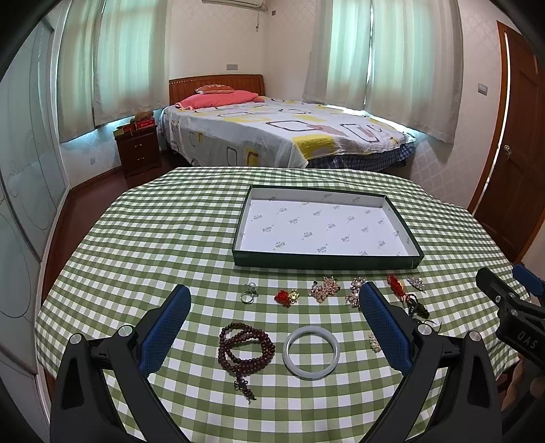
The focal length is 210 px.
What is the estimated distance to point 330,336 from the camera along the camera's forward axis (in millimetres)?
227

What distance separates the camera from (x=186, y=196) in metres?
0.487

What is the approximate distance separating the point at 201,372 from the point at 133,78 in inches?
101.36

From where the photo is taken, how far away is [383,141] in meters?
1.133

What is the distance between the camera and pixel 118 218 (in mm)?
404

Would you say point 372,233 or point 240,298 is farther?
point 372,233

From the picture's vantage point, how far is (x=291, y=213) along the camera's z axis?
0.439 meters

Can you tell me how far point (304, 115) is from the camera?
1252 millimetres

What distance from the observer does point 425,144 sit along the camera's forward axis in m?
1.361

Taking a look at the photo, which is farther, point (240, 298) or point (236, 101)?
point (236, 101)

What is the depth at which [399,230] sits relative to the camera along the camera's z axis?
389mm

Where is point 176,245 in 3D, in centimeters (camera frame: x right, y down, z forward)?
(-18.0, 3.3, 35.1)

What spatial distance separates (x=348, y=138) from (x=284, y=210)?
64.9 cm

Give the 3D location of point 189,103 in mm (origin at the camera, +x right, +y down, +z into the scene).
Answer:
(-883, -1282, 1746)

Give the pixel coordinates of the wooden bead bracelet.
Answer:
(246, 348)

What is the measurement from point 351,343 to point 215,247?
0.265m

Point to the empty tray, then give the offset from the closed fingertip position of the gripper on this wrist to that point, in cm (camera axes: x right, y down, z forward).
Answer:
[326,261], offset (7.7, 1.5, 17.6)

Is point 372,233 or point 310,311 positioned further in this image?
point 372,233

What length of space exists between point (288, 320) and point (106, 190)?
220.9 cm

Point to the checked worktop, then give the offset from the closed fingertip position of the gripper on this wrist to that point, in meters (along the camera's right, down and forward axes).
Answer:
(136, 239), offset (-0.285, -0.012, 0.229)
